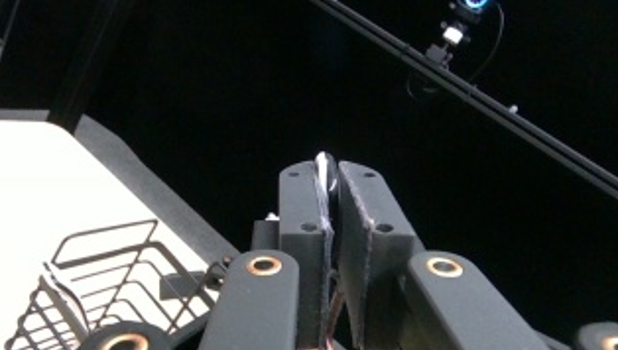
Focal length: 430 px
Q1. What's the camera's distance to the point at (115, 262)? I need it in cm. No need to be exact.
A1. 42 cm.

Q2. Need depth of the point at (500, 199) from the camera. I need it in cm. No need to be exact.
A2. 111 cm.

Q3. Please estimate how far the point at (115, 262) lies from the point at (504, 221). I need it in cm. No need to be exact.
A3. 98 cm.

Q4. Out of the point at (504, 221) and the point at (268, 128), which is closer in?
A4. The point at (504, 221).

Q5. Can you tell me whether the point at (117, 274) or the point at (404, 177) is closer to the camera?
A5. The point at (117, 274).

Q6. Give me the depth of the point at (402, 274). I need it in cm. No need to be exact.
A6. 8 cm.

